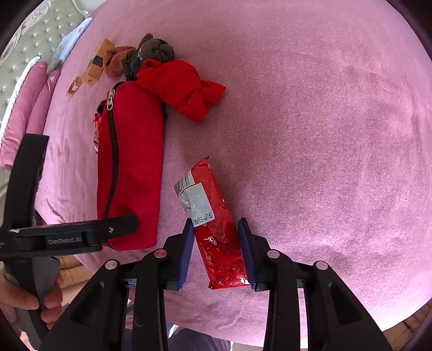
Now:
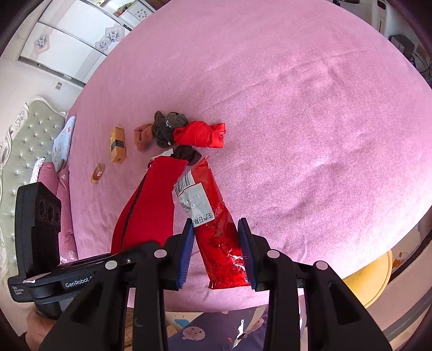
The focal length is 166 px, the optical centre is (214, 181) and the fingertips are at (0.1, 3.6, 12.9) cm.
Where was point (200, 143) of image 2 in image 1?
[169, 96]
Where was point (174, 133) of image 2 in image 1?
[139, 68]
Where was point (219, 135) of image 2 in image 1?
[206, 99]
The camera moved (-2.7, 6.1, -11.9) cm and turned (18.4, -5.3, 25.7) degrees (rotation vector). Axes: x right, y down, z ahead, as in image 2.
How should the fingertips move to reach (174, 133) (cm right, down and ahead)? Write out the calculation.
Match in image 1: (139, 68)
Lens distortion: too large to triangulate
Depth by eye ≈ 28.7 cm
Right of the camera ≈ -7.4 cm
Down from the camera ≈ -8.7 cm
Offset = (right, down, depth) - fingertips = (-7.4, -8.7, 28.7) - (0.1, 3.6, 12.9) = (-7.5, -12.3, 15.8) cm
Between the fingers? no
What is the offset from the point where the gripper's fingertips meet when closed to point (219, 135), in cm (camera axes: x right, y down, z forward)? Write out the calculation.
Match in image 1: (206, 99)
Lens distortion: small
Without the rotation = (206, 99) rotated by (-18.4, 5.3, -25.7) degrees = (201, 164)
Disparity in y = 164 - 135 = 29 px
Pixels from centre = 164 - 181 = -17 px
Depth = (focal length × move down - pixels from centre × move ahead) / disparity = (166 × 6.1 - (-17) × (-11.9)) / 29 = (1012.6 - 202.3) / 29 = 810.3 / 29 = 27.9 cm
Right of the camera ≈ 0.7 cm
Down from the camera ≈ -8.0 cm
Offset = (right, down, depth) - fingertips = (0.7, -8.0, 27.9) - (0.1, 3.6, 12.9) = (0.6, -11.6, 15.0) cm
Between the fingers? no
